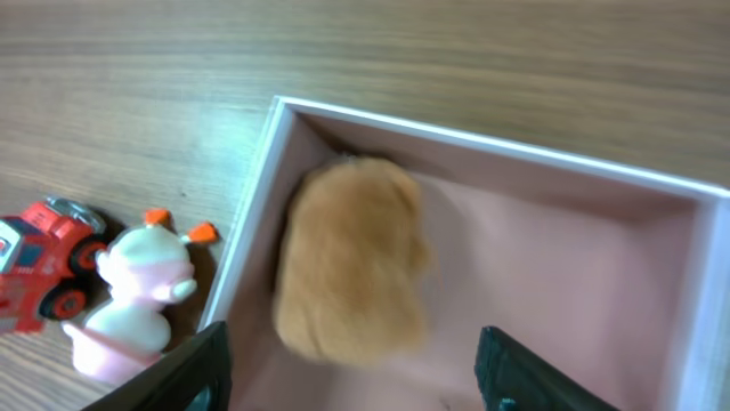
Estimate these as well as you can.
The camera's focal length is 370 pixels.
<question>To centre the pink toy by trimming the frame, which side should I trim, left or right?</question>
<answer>Right.</answer>
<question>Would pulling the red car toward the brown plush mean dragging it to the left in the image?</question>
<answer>No.</answer>
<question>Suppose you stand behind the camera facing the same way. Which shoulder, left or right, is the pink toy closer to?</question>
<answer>Left.</answer>
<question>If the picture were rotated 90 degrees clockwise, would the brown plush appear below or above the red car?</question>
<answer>Below.</answer>
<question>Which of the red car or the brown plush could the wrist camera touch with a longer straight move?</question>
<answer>The red car.</answer>
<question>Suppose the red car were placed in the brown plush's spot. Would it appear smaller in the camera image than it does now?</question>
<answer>No.</answer>
